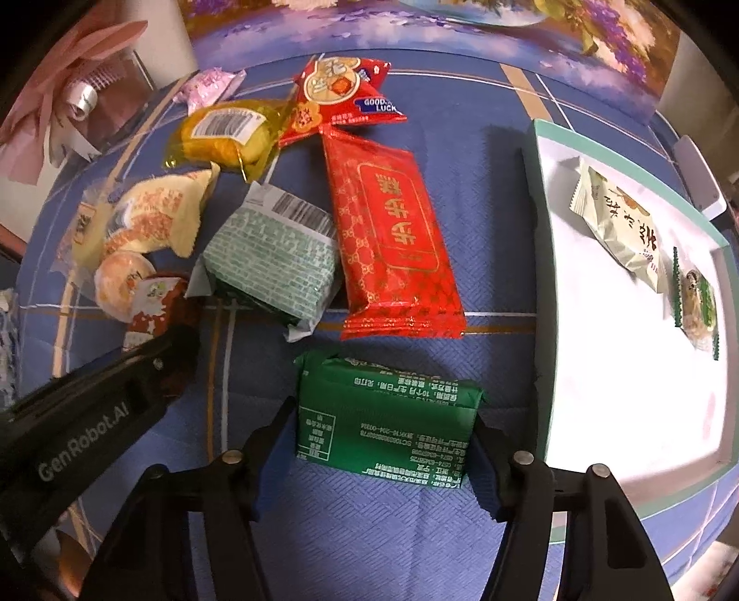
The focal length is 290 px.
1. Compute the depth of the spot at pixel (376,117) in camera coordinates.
13.1 cm
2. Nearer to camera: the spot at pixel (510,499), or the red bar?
The spot at pixel (510,499)
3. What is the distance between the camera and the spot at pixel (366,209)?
11.8 cm
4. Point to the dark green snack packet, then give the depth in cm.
(385,416), 9.6 cm
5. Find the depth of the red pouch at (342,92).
12.0 cm
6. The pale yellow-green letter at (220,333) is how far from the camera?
Pale yellow-green letter not found
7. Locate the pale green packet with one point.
(272,259)
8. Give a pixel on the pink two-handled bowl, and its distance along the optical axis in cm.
Can't see any pink two-handled bowl
